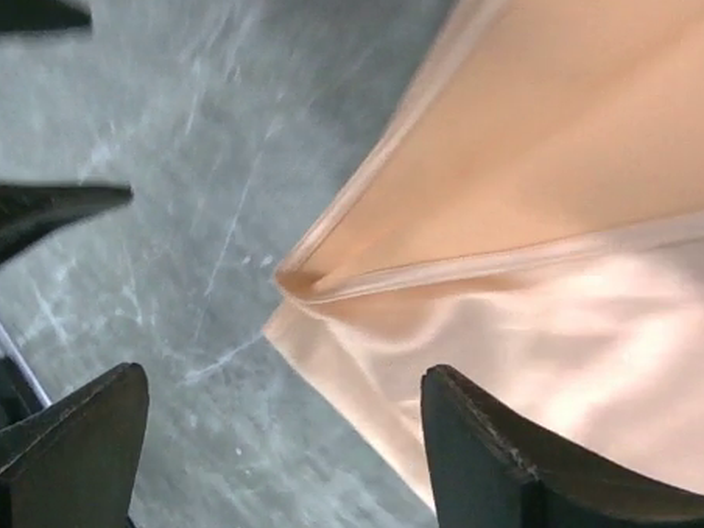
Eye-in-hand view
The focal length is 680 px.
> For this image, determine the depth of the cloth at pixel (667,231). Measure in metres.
0.209 m.
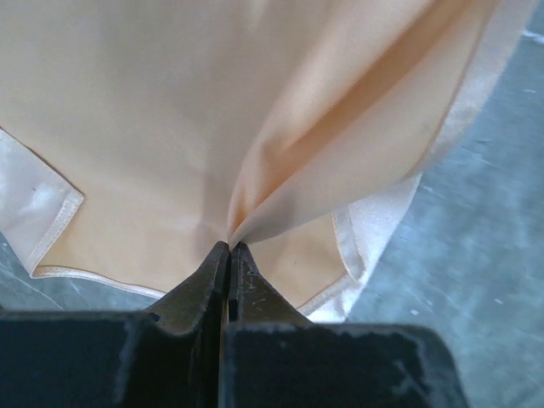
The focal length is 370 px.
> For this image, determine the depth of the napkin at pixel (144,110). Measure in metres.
0.183 m.
